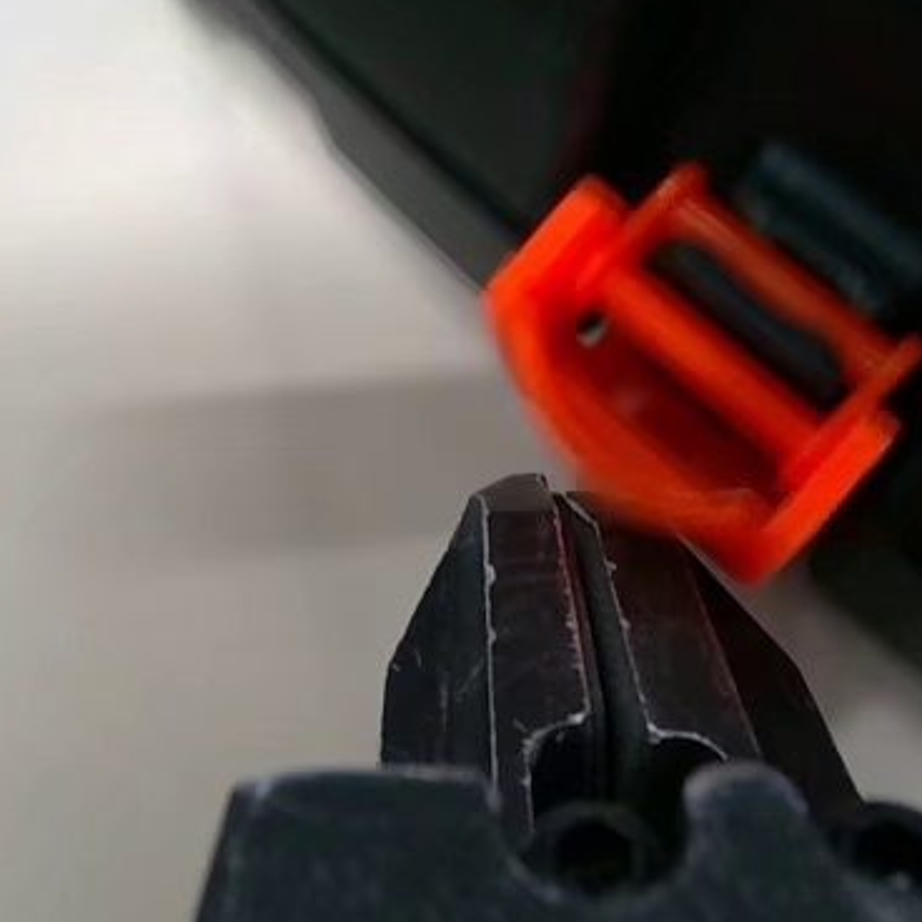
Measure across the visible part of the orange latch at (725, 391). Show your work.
True size ≈ 3.2 cm
Endpoints: (527, 240), (853, 490)
Size in the image = √((853 − 527)² + (490 − 240)²) = 411 px
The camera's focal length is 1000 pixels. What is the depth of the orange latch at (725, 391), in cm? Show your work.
Distance from the camera = focal length × true size / size in the image = 1000 × 3.2 / 411 = 7.8 cm
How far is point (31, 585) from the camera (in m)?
0.106
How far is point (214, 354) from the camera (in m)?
0.117
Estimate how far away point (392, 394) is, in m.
0.116
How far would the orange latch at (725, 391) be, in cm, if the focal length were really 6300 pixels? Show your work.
Distance from the camera = focal length × true size / size in the image = 6300 × 3.2 / 411 = 49.1 cm
